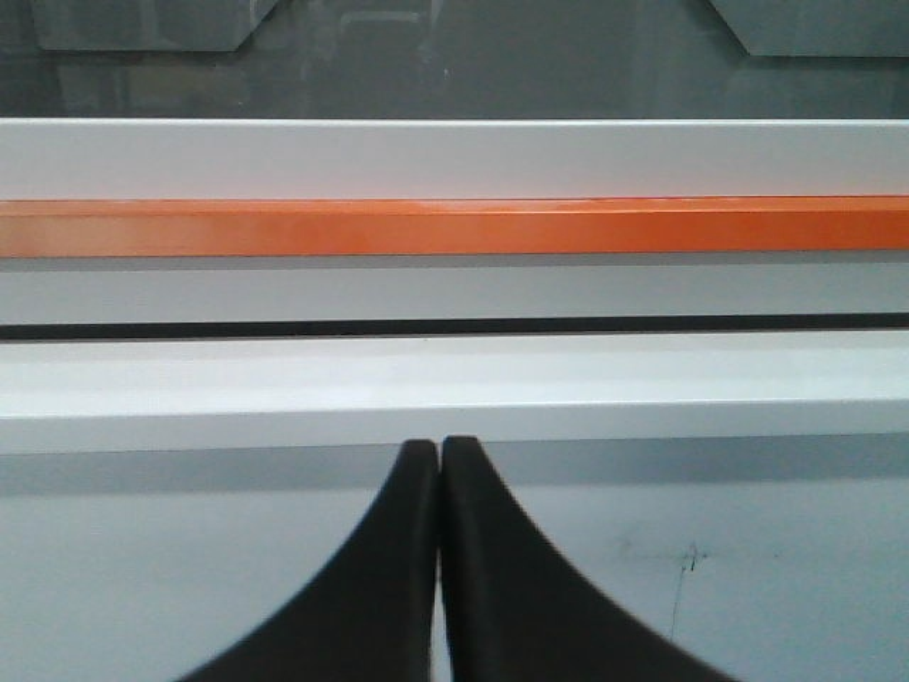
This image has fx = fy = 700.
Input: Along the tool's pointing axis, how far past the tip is the orange bar?
[A] 11.0 centimeters
[B] 5.6 centimeters
[C] 21.6 centimeters
[D] 2.9 centimeters
Output: C
Input: How far do I need to slide sideways to line up with the orange bar?
[A] right by 13.4 centimeters
[B] left by 13.4 centimeters
Output: A
